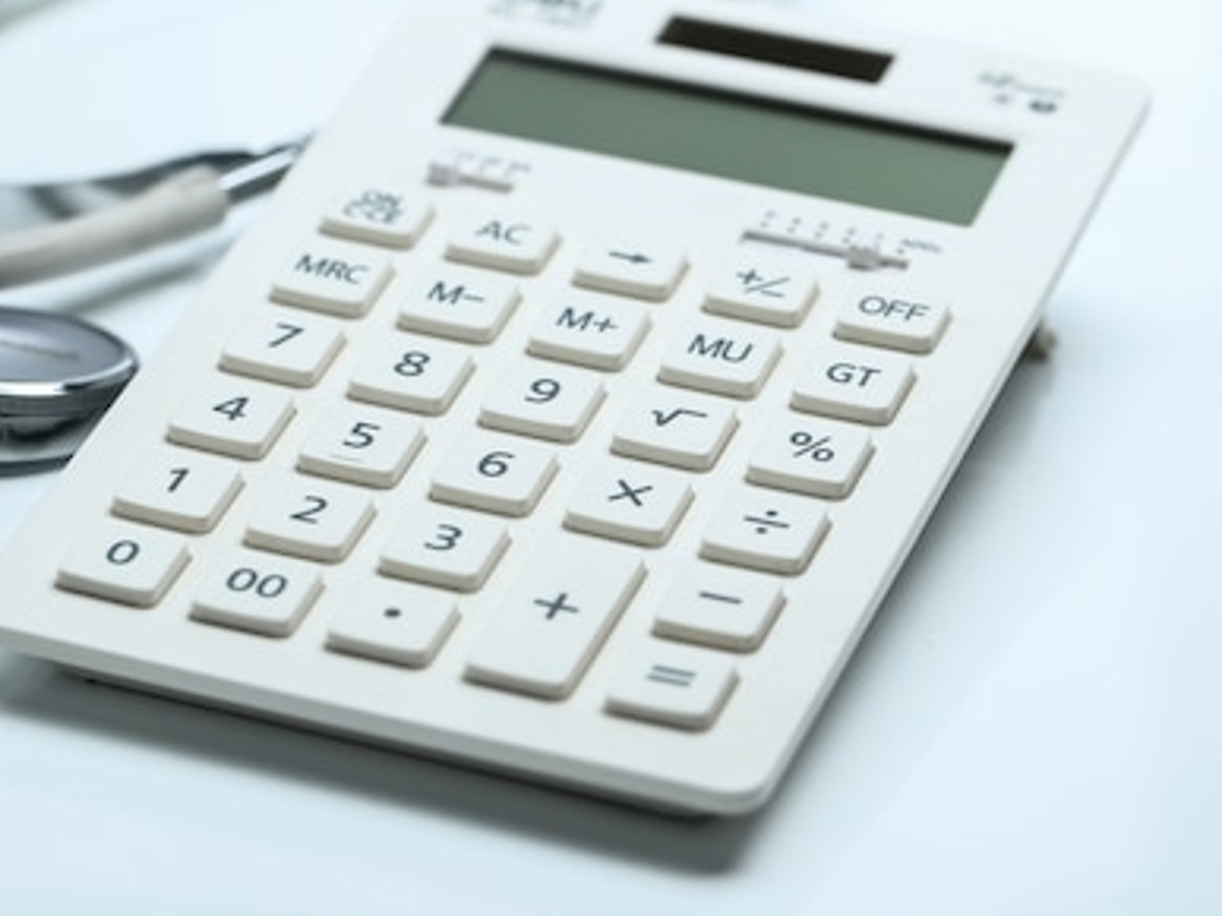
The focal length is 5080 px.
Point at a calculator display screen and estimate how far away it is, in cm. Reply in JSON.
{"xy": [730, 137], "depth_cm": 73.0}
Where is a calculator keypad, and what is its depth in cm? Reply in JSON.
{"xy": [506, 446], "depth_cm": 66.9}
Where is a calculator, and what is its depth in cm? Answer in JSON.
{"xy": [573, 386], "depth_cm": 67.9}
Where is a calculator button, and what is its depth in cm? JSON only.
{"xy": [554, 620], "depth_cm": 64.0}
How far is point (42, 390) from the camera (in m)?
0.699
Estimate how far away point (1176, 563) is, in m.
0.701
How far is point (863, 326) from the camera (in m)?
0.684
